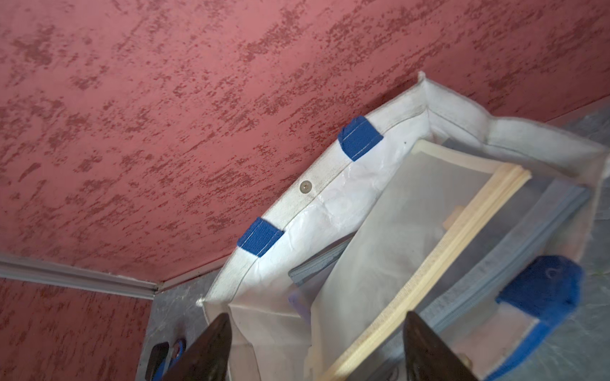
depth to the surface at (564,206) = 13.3 cm
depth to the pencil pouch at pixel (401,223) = 22.5 cm
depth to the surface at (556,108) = 34.4 cm
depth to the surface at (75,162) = 34.0 cm
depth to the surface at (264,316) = 29.4 cm
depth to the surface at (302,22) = 22.9 cm
